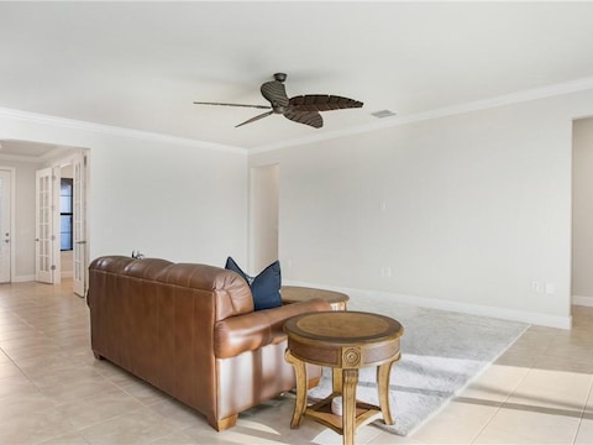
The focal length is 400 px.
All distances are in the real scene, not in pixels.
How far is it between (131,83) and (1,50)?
43.9 inches

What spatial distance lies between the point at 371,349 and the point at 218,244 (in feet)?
19.3

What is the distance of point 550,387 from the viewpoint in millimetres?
2801

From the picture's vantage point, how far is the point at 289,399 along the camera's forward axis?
8.68 feet

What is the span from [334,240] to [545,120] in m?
3.38

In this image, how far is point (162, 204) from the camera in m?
6.72

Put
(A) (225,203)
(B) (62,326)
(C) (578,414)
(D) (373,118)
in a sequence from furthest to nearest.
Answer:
1. (A) (225,203)
2. (D) (373,118)
3. (B) (62,326)
4. (C) (578,414)

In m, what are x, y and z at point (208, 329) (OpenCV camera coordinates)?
(-0.48, 0.58, 2.18)

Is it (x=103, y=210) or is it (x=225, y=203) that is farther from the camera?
(x=225, y=203)

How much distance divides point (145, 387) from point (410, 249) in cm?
395

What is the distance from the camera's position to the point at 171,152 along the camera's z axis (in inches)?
267

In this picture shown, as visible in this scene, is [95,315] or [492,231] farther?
[492,231]

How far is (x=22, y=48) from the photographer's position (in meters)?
3.39

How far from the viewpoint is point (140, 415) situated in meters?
2.42

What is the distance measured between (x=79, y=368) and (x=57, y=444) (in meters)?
1.18

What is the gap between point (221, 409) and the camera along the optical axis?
7.24 feet

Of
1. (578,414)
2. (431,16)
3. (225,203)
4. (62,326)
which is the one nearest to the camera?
(578,414)

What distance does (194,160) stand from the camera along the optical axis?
23.3 feet

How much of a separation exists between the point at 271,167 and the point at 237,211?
1.16 meters

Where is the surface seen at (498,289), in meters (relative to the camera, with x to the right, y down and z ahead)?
(2.44, 0.81, 4.77)

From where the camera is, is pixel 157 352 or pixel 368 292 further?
pixel 368 292

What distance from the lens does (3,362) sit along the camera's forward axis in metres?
3.34

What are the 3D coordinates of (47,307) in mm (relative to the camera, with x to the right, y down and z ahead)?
(-3454, 1174, 5545)
